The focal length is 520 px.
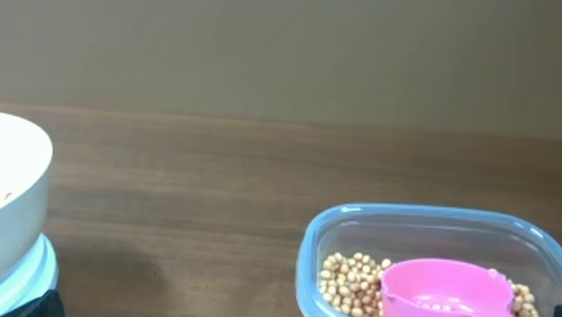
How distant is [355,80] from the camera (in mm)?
608

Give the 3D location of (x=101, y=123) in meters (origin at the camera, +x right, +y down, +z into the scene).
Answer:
(-0.206, -0.041, 0.609)

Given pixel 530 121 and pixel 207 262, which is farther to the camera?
pixel 530 121

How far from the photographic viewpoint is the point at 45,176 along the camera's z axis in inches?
12.23

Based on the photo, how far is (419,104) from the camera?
616 mm

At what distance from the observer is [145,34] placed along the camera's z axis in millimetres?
600

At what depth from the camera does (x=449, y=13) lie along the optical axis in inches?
22.08

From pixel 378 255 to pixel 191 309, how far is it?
0.13m

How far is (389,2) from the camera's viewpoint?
0.56 meters

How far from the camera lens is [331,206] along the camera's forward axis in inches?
18.70

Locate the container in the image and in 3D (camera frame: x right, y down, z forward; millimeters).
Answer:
(449,217), at (112, 39, 336)

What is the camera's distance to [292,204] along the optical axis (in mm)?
472

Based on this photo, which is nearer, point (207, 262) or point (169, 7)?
point (207, 262)

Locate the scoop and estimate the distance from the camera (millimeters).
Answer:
(449, 293), 316 millimeters

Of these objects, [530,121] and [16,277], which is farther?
[530,121]

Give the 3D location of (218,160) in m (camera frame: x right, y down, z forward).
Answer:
(-0.063, 0.001, 0.542)

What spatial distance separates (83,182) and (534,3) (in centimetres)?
50.6

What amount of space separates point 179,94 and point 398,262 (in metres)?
0.38

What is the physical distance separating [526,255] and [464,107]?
0.32 meters
